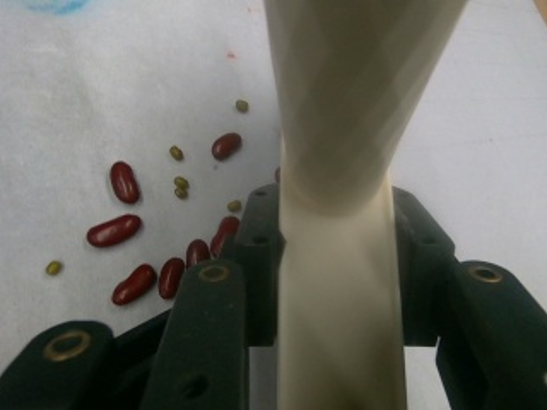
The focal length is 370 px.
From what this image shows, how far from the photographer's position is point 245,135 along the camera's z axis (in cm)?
16.4

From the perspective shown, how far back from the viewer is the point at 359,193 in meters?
0.086

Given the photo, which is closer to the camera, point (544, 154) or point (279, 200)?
point (279, 200)

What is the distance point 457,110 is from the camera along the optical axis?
0.744 feet

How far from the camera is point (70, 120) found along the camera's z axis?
140 millimetres

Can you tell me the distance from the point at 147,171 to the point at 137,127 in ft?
0.063

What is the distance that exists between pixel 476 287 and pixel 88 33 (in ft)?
0.545

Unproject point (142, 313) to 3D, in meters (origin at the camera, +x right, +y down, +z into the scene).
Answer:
(-0.043, 0.036, 0.126)

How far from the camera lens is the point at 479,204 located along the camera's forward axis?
0.205 metres

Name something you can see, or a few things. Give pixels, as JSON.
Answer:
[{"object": "cream brush", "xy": [339, 128]}]

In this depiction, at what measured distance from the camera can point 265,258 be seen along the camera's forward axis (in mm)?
79

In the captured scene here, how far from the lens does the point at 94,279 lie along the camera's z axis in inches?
4.92

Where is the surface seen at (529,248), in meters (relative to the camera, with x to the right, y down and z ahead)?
(0.150, 0.026, 0.207)

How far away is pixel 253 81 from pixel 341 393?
144mm

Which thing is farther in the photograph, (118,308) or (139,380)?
(118,308)

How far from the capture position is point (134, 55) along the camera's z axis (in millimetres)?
158

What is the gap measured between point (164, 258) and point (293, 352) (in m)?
0.074

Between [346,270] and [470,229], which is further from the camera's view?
[470,229]
